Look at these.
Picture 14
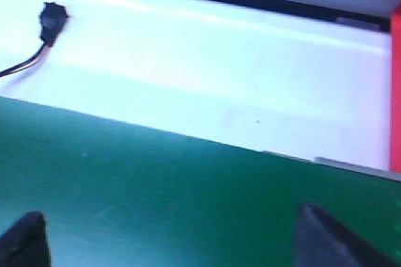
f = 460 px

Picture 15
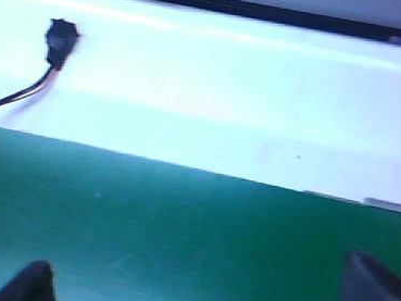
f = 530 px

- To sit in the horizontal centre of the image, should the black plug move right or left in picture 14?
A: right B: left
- A
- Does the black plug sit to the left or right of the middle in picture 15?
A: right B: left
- B
